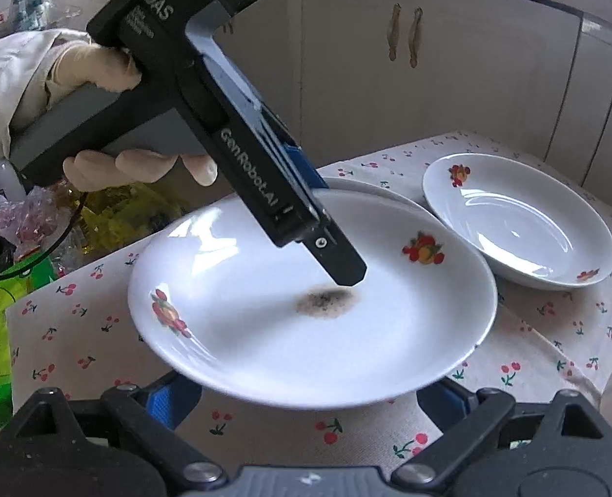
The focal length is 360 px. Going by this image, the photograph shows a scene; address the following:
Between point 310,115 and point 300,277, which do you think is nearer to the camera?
point 300,277

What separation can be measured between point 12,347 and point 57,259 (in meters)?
0.738

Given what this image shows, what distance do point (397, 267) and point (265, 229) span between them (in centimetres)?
8.5

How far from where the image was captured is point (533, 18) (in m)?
0.446

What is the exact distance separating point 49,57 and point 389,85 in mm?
780

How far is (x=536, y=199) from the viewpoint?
0.304 m

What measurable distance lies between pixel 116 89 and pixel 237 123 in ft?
0.245

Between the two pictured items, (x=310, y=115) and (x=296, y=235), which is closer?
(x=296, y=235)

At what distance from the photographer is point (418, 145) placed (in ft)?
1.335

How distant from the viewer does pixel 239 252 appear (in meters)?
0.188

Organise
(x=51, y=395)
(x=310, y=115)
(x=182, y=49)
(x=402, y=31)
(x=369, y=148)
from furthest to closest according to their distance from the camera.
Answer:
(x=310, y=115), (x=369, y=148), (x=402, y=31), (x=182, y=49), (x=51, y=395)

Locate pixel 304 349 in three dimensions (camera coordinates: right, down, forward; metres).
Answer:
(-0.001, 0.041, 0.146)

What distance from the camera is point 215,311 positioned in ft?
0.523

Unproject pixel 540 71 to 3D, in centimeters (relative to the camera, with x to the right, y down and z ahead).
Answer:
(41.0, -32.6, 48.9)

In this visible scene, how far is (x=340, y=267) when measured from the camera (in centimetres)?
16.5

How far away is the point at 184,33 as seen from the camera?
125 millimetres

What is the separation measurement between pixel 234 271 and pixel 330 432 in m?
0.093

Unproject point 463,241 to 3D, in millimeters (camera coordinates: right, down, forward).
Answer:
(81, -5, 175)

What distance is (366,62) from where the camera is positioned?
0.813 meters

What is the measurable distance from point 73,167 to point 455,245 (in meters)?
0.209

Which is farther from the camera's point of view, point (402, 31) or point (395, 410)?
point (402, 31)

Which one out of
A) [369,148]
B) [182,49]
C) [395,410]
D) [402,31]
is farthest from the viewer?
[369,148]

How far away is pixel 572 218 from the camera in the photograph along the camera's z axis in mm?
274
